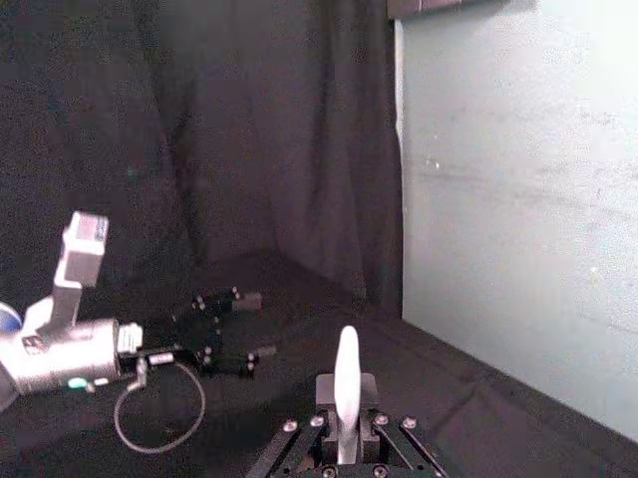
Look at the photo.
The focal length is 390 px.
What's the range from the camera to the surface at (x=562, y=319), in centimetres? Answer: Around 71.7 centimetres.
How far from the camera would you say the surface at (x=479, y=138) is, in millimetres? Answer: About 756 millimetres from the camera.
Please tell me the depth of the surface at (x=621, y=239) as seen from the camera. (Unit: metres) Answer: Close to 0.612 metres.
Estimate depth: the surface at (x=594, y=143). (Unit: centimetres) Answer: 60.6 centimetres, roughly.
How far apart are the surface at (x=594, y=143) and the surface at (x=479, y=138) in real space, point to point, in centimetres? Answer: They're about 19.6 centimetres apart.
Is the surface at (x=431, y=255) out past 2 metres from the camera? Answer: nope
